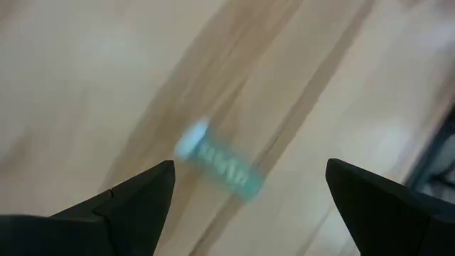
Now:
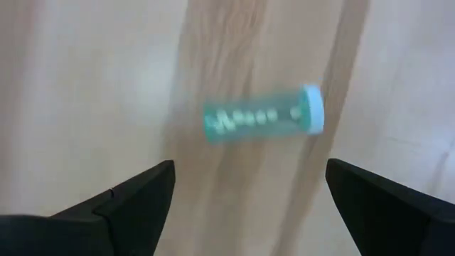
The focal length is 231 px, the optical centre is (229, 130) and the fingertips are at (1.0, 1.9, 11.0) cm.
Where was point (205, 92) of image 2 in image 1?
[201, 86]
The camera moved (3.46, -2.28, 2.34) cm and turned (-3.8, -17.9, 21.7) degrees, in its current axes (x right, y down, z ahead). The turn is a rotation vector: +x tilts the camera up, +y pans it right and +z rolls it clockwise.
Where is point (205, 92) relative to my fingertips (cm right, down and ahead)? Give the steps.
In image 1: (201, 86)
Lens distortion: small
Corrected for the turn = (201, 86) rotated by (3.8, 17.9, -21.7) degrees = (255, 70)
Shift in x = 255 - 205 = 50 px
Pixels from centre = 255 - 229 = 26 px
Depth = (focal length * move right - pixels from centre * move ahead) / shift = (231 * 3.46 - 26 * 2.34) / 50 = (799.26 - 60.84) / 50 = 738.42 / 50 = 14.8 cm
Right of the camera = (x - centre x) * depth / focal length = (205 - 229) * 14.8 / 231 = -1.5 cm
Down from the camera = (y - centre y) * depth / focal length = (92 - 130) * 14.8 / 231 = -2.4 cm
Offset = (right, down, depth) - fingertips = (-1.5, -2.4, 14.8) - (1.0, 1.9, 11.0) = (-2.5, -4.3, 3.8) cm
Is that point where the fingertips would close? no
